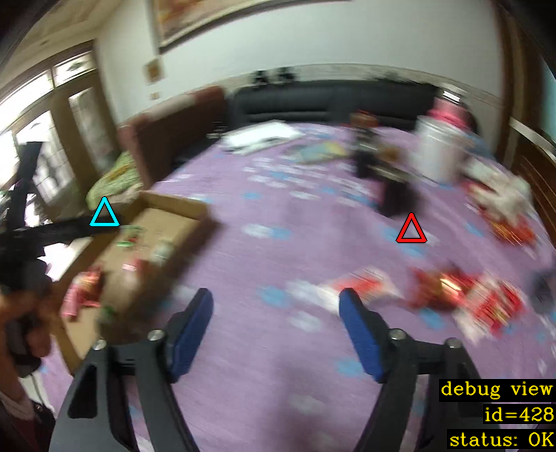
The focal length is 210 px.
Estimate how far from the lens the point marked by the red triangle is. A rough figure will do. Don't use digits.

Twenty-four centimetres.

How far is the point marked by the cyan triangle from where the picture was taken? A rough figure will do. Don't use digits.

One hundred thirteen centimetres.

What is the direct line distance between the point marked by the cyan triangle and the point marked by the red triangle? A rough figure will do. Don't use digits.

One hundred sixty-four centimetres.

